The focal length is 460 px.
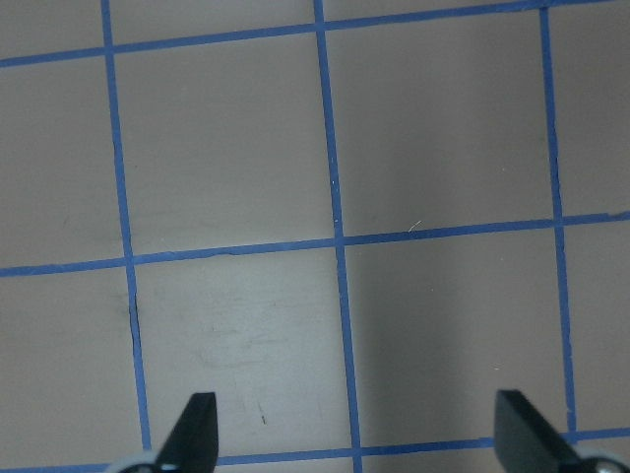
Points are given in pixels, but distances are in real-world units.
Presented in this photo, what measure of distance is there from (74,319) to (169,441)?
1.583 ft

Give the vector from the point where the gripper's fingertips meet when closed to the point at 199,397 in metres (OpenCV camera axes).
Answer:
(-0.049, -0.008, -0.020)

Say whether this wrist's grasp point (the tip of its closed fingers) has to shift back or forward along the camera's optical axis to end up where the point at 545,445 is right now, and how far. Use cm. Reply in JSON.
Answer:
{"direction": "back", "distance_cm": 4.7}

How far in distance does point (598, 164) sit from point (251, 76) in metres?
0.397

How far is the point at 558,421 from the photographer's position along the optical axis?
507 millimetres

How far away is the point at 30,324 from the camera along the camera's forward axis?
53.0cm

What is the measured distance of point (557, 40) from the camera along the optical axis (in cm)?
49.7

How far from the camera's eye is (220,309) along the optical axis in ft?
1.709

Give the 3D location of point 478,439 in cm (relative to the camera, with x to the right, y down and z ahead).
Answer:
(17.9, 22.9, 51.1)

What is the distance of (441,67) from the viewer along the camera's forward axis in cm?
50.4

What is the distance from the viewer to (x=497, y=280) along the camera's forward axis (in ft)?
1.661

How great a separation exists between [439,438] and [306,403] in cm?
15.5

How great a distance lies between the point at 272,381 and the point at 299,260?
14.2 cm

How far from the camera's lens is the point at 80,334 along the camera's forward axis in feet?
1.733

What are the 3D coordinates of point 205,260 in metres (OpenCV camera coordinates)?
(-0.130, 0.029, 0.520)

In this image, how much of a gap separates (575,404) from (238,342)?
0.384 metres

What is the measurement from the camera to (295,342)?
0.518m

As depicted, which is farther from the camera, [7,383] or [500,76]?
[7,383]

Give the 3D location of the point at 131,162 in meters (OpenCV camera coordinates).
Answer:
(-0.215, -0.084, 0.521)

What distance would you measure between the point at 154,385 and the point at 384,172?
0.359m

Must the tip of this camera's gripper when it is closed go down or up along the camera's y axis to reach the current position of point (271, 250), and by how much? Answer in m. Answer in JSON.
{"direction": "up", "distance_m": 0.041}

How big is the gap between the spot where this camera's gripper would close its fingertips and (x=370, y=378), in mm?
372

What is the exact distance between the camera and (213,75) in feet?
1.688
